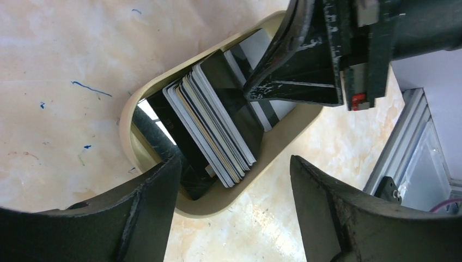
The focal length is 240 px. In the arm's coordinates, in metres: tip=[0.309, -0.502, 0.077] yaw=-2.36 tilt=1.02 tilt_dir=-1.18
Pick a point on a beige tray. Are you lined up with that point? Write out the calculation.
Beige tray: pixel (220, 196)
Where the gripper would land if lowered vertically: (214, 158)
Offset right in the image ≈ 0.007 m
Offset up in the image ≈ -0.030 m
Image right, in the arm's axes = (cos(yaw), sin(yaw)) = (cos(-2.36), sin(-2.36)) = (-0.710, -0.704)
Image up, in the arm's axes = (-sin(yaw), cos(yaw)) = (0.704, -0.710)
Move = offset right × image right + offset up × image up = 0.007 × (-0.710, -0.704) + (-0.030) × (0.704, -0.710) = (-0.026, 0.016) m
New position = tip + move = (0.309, -0.502) + (-0.026, 0.016) = (0.283, -0.486) m
Distance to move = √((-0.026)² + 0.016²) = 0.031 m
Lined up (within 0.02 m)? 0.031 ≥ 0.02, so no
